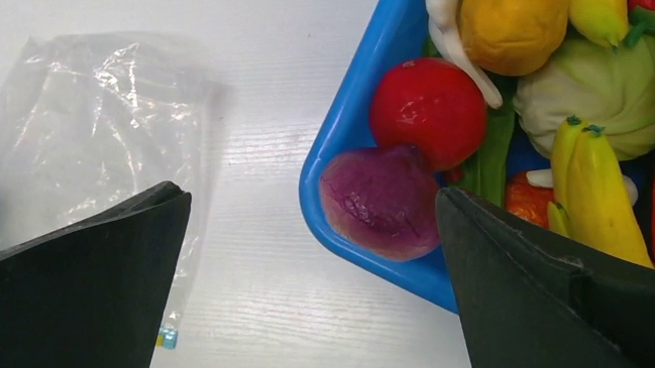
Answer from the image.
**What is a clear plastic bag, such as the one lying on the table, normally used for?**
Holding or packaging items

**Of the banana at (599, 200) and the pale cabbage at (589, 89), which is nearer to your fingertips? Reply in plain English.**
The banana sits closer.

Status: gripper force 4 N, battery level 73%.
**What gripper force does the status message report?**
4 N

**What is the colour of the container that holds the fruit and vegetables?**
The container is blue.

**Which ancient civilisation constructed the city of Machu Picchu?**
Machu Picchu was constructed by the Inca civilisation in the fifteenth century.

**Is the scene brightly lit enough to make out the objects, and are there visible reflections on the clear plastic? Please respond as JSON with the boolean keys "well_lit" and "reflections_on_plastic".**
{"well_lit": true, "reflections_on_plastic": true}

